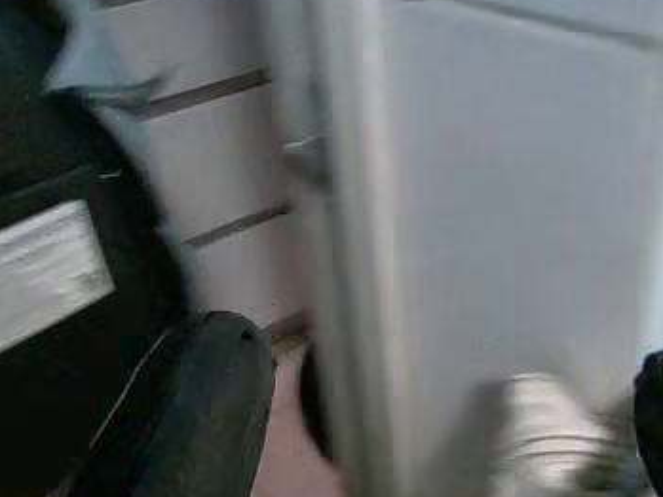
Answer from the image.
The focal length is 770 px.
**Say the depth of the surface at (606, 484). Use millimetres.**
229 mm.

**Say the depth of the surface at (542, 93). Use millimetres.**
244 mm.

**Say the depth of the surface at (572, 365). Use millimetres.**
277 mm.

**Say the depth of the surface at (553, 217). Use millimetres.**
260 mm.

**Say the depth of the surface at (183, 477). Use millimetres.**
67 mm.

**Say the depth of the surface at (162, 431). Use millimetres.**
71 mm.

